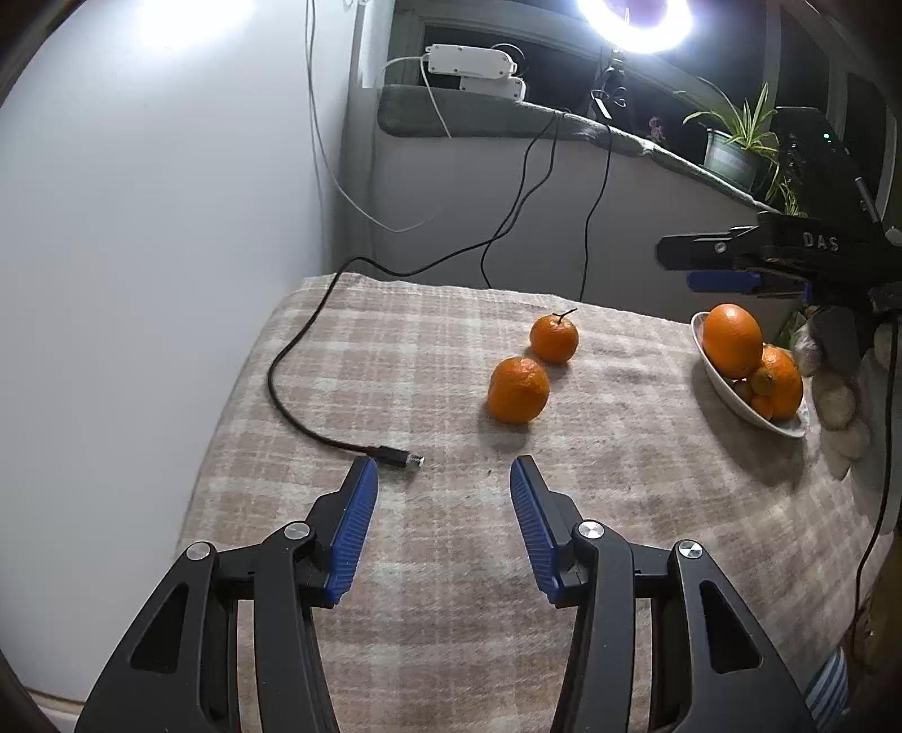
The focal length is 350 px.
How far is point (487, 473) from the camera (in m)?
0.18
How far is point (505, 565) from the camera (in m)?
0.14
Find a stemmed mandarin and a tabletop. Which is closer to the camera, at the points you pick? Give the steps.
Stemmed mandarin: at (555, 338), depth ~ 24.5 cm
Tabletop: at (428, 587), depth ~ 13.2 cm
Depths: 13.2 < 24.5
Closer to the camera: tabletop
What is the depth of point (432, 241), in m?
0.54
